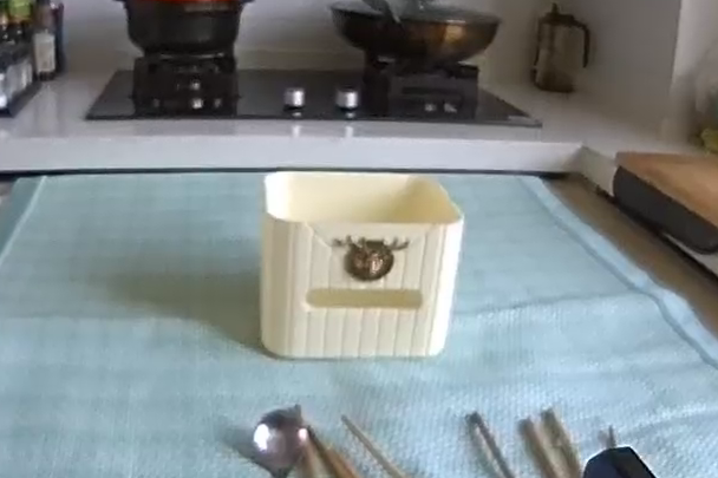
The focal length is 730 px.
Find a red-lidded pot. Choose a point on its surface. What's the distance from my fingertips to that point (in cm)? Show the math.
Where the fingertips would meet: pixel (268, 434), depth ≈ 13.1 cm
Red-lidded pot: pixel (181, 14), depth ≈ 120.1 cm
Ahead = object depth - fingertip depth = 120.1 - 13.1 = 107.0 cm
Right of the fingertips ≈ -15.2 cm
Down from the fingertips ≈ -42.8 cm
Distance = √(ahead² + right² + down²) = √(107.0² + (-15.2)² + (-42.8)²) = 116.2 cm
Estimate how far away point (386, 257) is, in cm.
58.0
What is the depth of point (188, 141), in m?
1.036
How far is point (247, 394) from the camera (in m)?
0.571
